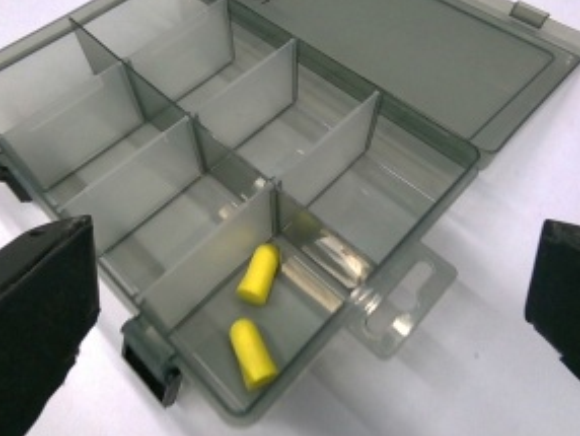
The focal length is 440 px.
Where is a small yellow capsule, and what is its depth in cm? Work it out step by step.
Position in the image: (254, 286)
Edge pixels: (249, 300), (274, 247)
Span in pixels = √((274 - 249)² + (300 - 247)²) = 59 px
Physical span ≈ 2.5 cm
Depth = focal length × physical span / span in pixels = 440 × 2.5 / 59 = 18.6 cm
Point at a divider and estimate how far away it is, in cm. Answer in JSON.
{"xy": [260, 94], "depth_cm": 20.9}
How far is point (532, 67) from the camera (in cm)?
23.8
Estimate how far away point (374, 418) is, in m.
0.158
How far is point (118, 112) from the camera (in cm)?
21.6
